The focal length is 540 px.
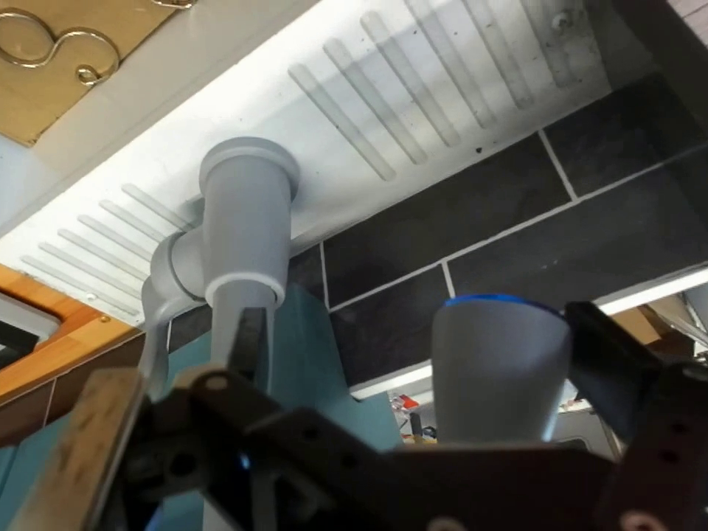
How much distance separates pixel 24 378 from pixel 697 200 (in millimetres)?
483

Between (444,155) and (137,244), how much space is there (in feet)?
0.621

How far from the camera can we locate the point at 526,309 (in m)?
0.157

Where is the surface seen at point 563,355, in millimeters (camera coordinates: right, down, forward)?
(59, 25, 156)

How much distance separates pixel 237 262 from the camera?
230 millimetres

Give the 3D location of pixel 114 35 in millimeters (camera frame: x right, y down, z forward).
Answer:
(-143, -138, 316)

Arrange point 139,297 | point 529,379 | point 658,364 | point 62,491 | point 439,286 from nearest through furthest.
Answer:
1. point 62,491
2. point 658,364
3. point 529,379
4. point 439,286
5. point 139,297

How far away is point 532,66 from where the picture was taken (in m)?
0.244

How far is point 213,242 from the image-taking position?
9.52 inches

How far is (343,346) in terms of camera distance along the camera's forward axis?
0.277 m

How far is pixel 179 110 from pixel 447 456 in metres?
0.214

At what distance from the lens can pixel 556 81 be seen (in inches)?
9.92

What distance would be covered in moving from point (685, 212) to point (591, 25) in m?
0.086

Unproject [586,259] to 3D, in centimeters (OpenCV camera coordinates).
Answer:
(9.5, -0.3, 22.8)

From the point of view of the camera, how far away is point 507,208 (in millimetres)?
264

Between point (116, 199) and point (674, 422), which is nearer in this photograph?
point (674, 422)

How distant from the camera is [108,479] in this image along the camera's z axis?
83 mm

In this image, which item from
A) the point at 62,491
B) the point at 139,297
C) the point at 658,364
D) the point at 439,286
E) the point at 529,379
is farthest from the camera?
the point at 139,297

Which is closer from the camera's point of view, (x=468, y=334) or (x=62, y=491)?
(x=62, y=491)

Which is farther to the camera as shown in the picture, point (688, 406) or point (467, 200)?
point (467, 200)

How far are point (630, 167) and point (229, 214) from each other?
17.6 cm

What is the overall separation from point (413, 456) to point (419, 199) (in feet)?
0.731

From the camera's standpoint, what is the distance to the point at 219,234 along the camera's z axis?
0.793ft
